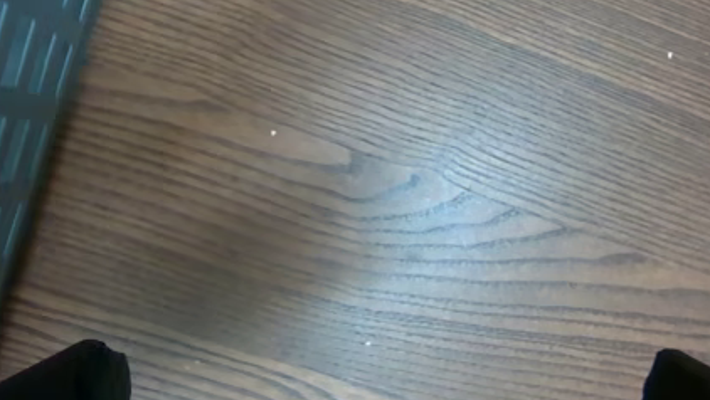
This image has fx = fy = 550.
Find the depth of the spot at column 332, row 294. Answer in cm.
It's 30.5 centimetres away.

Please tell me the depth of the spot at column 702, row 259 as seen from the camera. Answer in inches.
Maybe 12.8 inches.

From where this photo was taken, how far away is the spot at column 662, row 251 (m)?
Estimated at 0.322 metres.

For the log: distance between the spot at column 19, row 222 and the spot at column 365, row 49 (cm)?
~19.2 centimetres

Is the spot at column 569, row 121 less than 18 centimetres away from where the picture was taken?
no

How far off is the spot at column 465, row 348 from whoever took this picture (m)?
Estimated at 0.313 metres.

